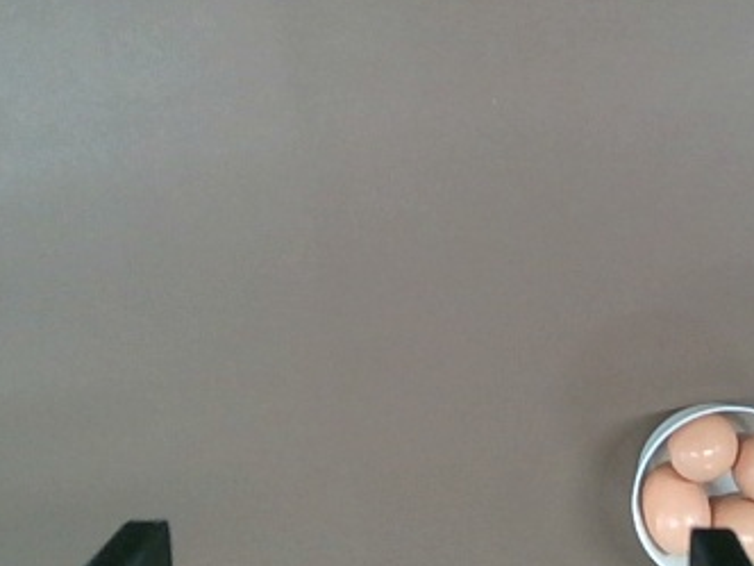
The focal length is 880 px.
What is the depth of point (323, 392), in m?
0.568
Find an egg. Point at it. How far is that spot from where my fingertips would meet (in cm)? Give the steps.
Where the fingertips would meet: pixel (438, 546), depth ≈ 16.4 cm
Egg: pixel (675, 505), depth ≈ 53.1 cm
Ahead = object depth - fingertip depth = 53.1 - 16.4 = 36.7 cm
Right of the fingertips ≈ 11.9 cm
Down from the fingertips ≈ 10.9 cm
Distance = √(ahead² + right² + down²) = √(36.7² + 11.9² + 10.9²) = 40.1 cm
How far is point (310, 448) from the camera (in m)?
0.571
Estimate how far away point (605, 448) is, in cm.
57.4
